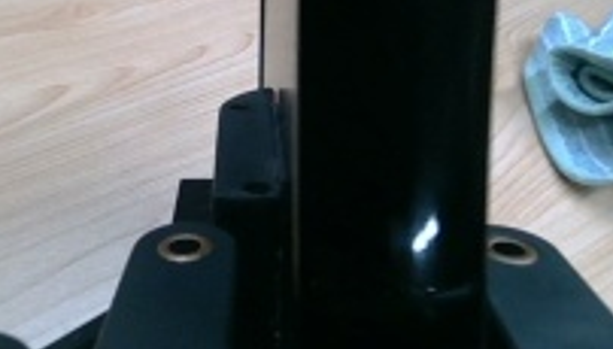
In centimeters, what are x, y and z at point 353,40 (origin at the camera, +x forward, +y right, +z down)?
(5.4, 0.4, -1.1)

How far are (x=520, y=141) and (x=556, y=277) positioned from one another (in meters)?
0.314

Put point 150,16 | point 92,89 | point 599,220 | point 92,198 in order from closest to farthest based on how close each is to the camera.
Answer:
point 92,198, point 92,89, point 599,220, point 150,16

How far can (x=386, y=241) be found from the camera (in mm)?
59

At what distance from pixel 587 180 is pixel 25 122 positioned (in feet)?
0.903

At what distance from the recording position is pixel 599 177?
1.126 ft

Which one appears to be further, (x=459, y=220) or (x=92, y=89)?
(x=92, y=89)

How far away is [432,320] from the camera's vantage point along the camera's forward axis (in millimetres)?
61

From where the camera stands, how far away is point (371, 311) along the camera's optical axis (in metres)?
0.060

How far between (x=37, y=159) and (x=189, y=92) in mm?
87

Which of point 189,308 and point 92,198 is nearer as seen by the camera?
point 189,308

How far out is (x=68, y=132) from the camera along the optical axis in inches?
11.67

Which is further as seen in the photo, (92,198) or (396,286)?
(92,198)

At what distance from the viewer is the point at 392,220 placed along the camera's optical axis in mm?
58

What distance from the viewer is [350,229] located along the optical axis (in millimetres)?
59

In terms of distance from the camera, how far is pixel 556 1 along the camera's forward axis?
50.9 cm

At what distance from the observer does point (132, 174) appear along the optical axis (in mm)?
289

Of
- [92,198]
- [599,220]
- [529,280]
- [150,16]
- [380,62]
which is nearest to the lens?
[380,62]

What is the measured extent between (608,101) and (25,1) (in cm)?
32.8

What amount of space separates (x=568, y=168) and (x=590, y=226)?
0.031m

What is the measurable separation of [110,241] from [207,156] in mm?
65

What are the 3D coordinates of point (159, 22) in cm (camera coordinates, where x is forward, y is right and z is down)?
(37.1, -8.6, -8.8)

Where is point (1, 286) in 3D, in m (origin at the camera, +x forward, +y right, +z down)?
(0.237, -0.112, 0.041)
